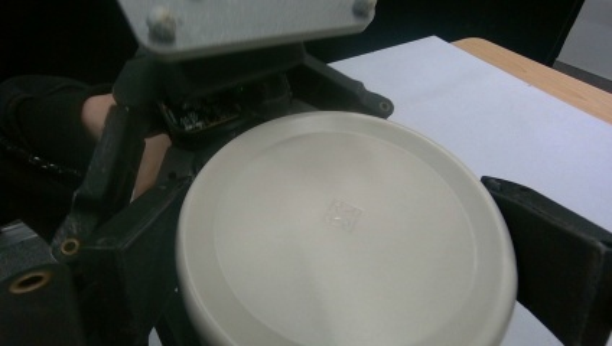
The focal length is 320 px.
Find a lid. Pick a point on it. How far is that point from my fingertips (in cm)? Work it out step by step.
Where the fingertips would meet: at (330, 191), depth ~ 11.2 cm
Lid: at (345, 247), depth ~ 7.0 cm
Ahead = object depth - fingertip depth = 7.0 - 11.2 = -4.2 cm
Right of the fingertips ~ 0.0 cm
Down from the fingertips ~ 1.0 cm
Distance = sqrt(ahead**2 + right**2 + down**2) = sqrt((-4.2)**2 + 0.0**2 + 1.0**2) = 4.3 cm
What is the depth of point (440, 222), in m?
0.075
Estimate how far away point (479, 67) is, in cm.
46.5
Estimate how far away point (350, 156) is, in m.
0.086
